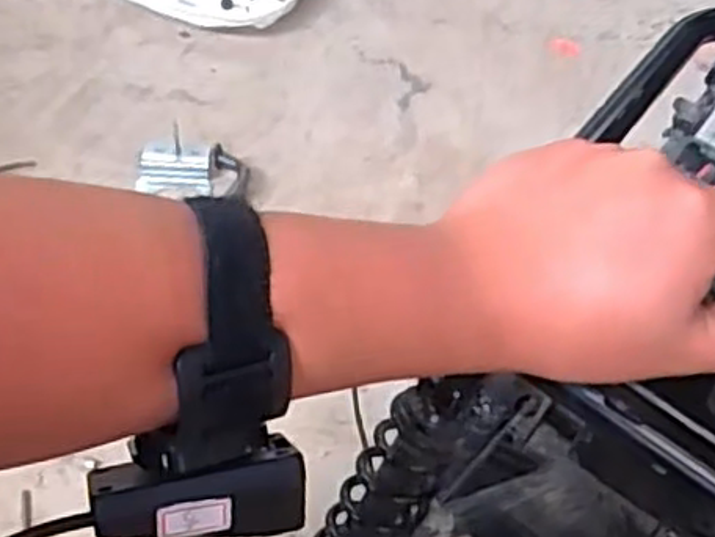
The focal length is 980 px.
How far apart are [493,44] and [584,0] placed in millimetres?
174

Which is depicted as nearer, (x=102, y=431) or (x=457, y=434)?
(x=102, y=431)

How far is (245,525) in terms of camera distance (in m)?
0.326

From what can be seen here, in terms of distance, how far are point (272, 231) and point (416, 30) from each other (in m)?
1.353

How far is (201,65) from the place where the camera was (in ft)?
4.877

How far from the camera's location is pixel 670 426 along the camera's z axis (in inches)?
14.37

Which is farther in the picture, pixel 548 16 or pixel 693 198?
pixel 548 16

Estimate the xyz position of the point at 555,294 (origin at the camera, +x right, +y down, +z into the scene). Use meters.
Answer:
(0.068, 0.009, 0.335)

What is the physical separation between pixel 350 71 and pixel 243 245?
1.232m

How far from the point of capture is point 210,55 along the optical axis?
4.927ft

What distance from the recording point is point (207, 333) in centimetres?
28.5

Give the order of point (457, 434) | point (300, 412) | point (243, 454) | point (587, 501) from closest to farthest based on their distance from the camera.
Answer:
point (243, 454), point (457, 434), point (587, 501), point (300, 412)

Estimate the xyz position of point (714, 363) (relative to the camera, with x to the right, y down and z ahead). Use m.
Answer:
(0.125, 0.033, 0.344)

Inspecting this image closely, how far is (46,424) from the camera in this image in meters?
0.270

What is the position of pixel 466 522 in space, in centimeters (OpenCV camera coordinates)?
(7.9, 18.4, 71.2)

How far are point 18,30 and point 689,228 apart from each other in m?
1.348

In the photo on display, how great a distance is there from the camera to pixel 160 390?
0.925 feet

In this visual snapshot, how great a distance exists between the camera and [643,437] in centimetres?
37.3

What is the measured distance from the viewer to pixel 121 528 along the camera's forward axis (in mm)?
311

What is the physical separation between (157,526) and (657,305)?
7.12 inches

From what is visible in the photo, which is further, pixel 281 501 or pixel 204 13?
pixel 204 13

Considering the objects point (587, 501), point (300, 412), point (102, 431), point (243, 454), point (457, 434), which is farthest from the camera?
point (300, 412)

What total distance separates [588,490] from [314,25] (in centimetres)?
104.7
